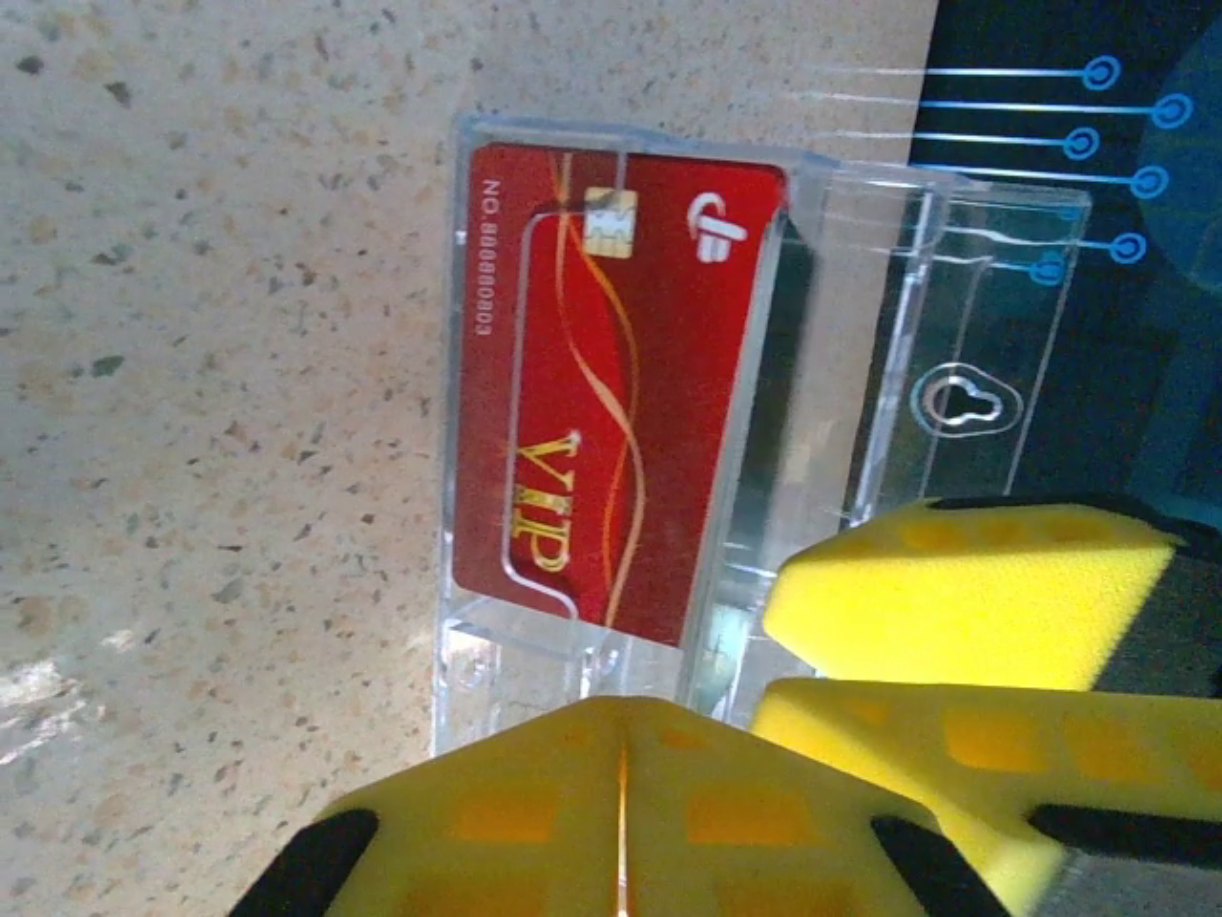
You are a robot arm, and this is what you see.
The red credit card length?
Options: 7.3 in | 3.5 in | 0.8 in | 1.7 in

3.5 in

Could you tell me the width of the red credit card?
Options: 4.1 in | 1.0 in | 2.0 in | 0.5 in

2.0 in

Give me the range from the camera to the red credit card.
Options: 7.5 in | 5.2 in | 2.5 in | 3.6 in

5.2 in

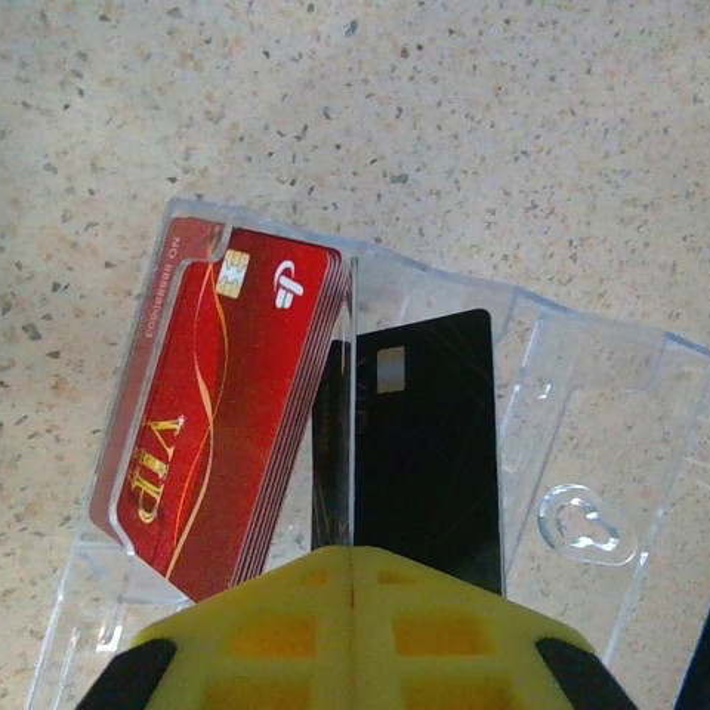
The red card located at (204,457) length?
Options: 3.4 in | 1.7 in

3.4 in

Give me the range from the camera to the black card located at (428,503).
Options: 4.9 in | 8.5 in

4.9 in

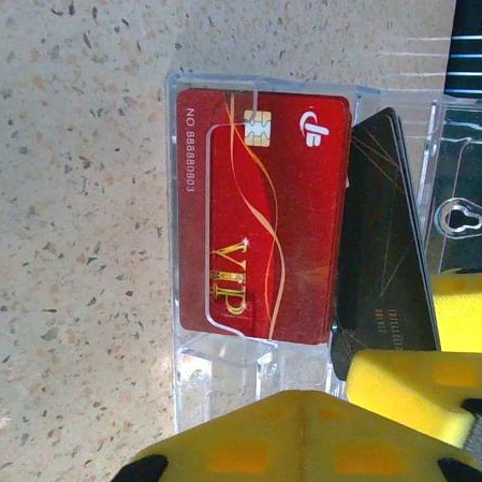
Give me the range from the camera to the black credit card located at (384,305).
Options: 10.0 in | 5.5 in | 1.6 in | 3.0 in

5.5 in

